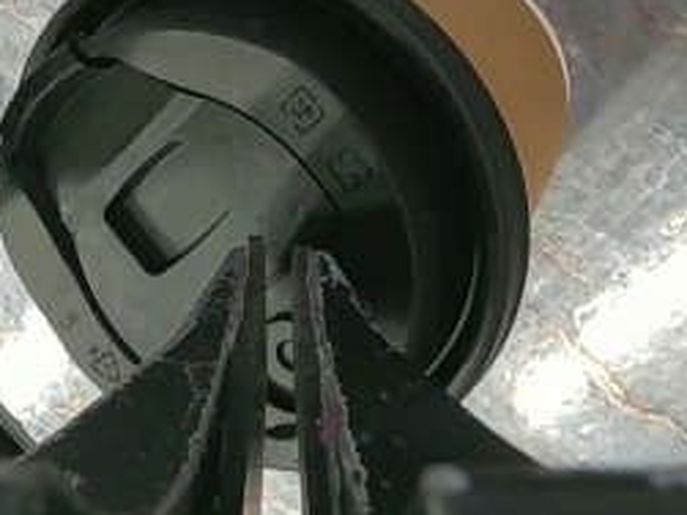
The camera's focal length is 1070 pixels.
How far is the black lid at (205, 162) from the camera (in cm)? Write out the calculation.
Actual span: about 8.2 cm
Edges: (23, 77), (516, 308)
Span in pixels = sqrt((516 - 23)^2 + (308 - 77)^2) = 544 px
Distance = focal length * actual span / span in pixels = 1070 * 8.2 / 544 = 16.1 cm
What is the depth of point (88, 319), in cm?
17.3
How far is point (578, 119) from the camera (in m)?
0.236
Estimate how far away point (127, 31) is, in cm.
15.6
